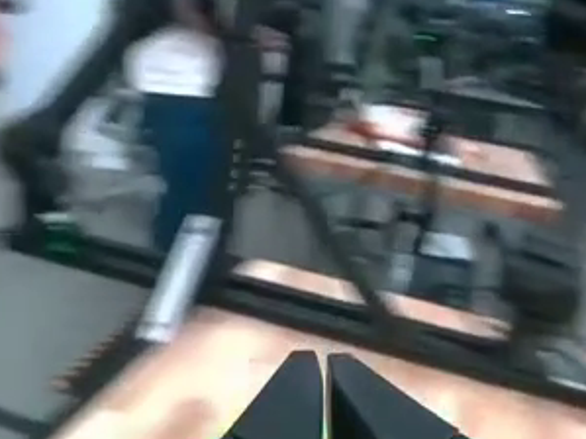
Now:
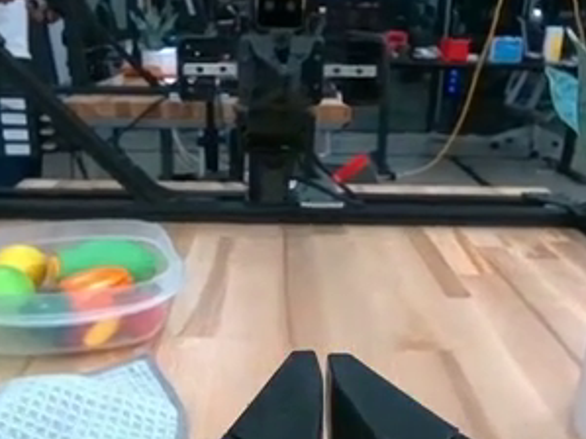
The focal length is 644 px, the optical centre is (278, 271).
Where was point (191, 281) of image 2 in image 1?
out of view
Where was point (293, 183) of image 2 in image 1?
[546, 352]
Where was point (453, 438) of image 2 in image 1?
on the gripper
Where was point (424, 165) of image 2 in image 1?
out of view
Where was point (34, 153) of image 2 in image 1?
[244, 192]
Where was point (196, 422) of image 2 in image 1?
out of view
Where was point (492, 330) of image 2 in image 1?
out of view
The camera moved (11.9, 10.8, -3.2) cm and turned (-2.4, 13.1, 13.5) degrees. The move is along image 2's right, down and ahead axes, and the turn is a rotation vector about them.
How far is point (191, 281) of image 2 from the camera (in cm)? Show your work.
Match in image 1: out of view, so can't triangulate
Depth by eye ≈ 59.3 cm
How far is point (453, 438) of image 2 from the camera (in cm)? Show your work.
Match in image 1: it moves with the camera, so can't triangulate
Depth by eye ≈ 7.5 cm
